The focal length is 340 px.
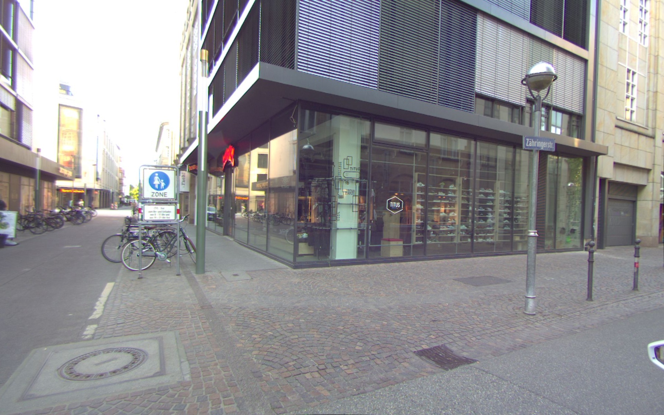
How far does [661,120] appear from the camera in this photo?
18.9 m

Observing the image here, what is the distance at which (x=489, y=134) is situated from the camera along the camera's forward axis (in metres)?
11.1

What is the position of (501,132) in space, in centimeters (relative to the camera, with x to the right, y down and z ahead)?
(542, -240, 1103)

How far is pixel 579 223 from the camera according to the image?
1438 cm

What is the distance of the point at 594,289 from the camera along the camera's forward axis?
693 cm

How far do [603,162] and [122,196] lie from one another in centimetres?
1827

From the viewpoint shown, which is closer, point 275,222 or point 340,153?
point 340,153

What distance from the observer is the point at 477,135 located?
1122cm

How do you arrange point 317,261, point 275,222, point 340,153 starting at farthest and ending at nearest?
1. point 275,222
2. point 340,153
3. point 317,261

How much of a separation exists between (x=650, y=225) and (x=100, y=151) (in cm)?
8282

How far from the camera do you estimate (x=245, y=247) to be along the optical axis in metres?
11.0

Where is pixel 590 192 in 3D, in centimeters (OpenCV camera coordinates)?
(1072, -72, 1427)

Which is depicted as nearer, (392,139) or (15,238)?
(392,139)

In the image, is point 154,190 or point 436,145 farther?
point 436,145

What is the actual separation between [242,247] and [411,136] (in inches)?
245

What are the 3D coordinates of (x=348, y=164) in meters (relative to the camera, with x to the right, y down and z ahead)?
(0.38, -1.16, 9.09)

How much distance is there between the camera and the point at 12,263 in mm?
8182

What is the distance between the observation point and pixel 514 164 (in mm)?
13271

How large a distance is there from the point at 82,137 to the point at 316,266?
2619 inches

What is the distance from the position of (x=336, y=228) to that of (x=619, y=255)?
10.9 meters

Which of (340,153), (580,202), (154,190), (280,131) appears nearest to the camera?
(154,190)

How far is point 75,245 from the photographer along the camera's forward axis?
12.2m

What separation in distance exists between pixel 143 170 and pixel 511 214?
37.4 feet
